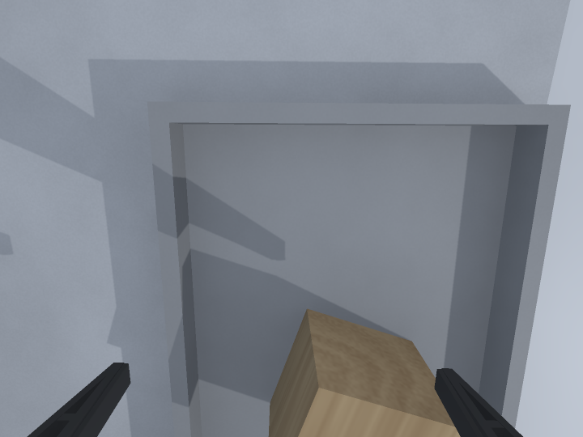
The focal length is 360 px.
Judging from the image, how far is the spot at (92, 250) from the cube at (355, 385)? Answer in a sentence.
The spot at (92, 250) and the cube at (355, 385) sit about 10.6 centimeters from each other.

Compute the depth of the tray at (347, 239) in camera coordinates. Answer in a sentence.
From the viewpoint of this photo, the tray at (347, 239) is 13.6 centimeters away.

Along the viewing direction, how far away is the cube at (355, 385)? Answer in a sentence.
As far as I can tell, the cube at (355, 385) is 10.4 centimeters from the camera.

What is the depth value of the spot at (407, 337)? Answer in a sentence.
The estimated depth of the spot at (407, 337) from the camera is 14.6 centimeters.

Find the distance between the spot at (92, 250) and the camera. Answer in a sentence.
The distance from the camera to the spot at (92, 250) is 13.7 centimeters.

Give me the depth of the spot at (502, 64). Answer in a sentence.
The spot at (502, 64) lies at roughly 12.6 centimeters from the camera.

